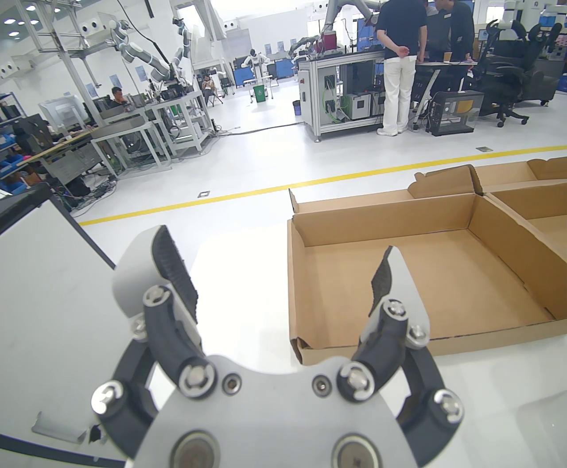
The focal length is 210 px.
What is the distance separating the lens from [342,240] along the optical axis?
1.266 ft

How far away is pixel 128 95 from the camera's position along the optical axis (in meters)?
3.723

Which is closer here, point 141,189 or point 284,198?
point 284,198

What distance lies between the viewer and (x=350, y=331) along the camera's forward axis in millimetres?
264

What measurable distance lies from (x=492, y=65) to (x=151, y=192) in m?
4.655

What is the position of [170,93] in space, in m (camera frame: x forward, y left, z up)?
(3.287, 1.709, 2.310)

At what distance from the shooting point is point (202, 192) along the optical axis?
2.442 m

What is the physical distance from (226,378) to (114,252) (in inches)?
89.38

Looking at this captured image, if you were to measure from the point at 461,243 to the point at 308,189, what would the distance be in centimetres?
181.8

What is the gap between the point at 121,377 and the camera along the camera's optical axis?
69 mm

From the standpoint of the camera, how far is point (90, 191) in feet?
9.925

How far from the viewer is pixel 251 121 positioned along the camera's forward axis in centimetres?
441.1

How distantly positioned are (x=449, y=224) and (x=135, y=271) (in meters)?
0.455

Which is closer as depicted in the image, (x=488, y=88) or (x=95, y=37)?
(x=488, y=88)

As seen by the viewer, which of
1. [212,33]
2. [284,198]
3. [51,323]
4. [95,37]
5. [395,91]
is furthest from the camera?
[212,33]

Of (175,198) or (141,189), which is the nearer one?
(175,198)

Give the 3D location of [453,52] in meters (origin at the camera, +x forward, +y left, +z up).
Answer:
(2.217, -2.073, 2.161)

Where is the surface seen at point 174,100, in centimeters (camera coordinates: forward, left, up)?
(309.6, 154.2, 205.2)

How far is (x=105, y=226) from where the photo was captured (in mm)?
2211

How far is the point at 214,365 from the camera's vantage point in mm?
64

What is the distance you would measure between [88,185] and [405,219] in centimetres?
444.0

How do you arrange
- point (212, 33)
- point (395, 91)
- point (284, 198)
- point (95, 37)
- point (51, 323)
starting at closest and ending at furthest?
point (51, 323) → point (284, 198) → point (395, 91) → point (95, 37) → point (212, 33)

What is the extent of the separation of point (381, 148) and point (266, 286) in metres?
2.725
